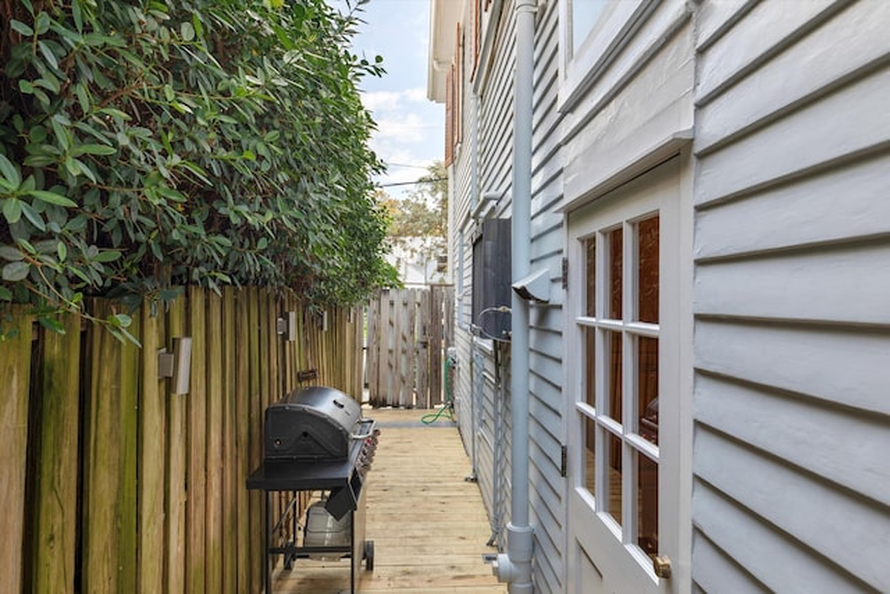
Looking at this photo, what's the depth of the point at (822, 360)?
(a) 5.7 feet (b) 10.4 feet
a
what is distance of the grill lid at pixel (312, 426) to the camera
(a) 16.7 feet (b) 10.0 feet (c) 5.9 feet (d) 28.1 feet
b
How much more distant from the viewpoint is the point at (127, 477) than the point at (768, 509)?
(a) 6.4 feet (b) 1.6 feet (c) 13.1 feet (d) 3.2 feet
b
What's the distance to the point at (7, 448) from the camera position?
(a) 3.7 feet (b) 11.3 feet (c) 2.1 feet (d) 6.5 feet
d
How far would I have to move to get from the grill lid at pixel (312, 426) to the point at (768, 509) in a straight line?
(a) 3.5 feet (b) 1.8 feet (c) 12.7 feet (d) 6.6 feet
d
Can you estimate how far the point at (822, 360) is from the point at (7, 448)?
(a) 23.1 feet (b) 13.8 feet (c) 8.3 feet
c
